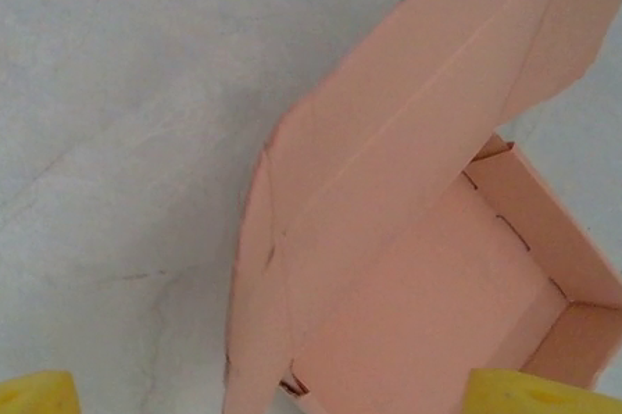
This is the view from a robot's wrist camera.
Query: Suppose the picture is rotated 360 degrees. Which side of the gripper would the lid at 506,24 then be on, left or right?
A. left B. right
Result: B
Query: Is a left pan the correct fix for the salmon-orange thin card paper box at 410,259 being off-centre?
A. no B. yes
Result: A
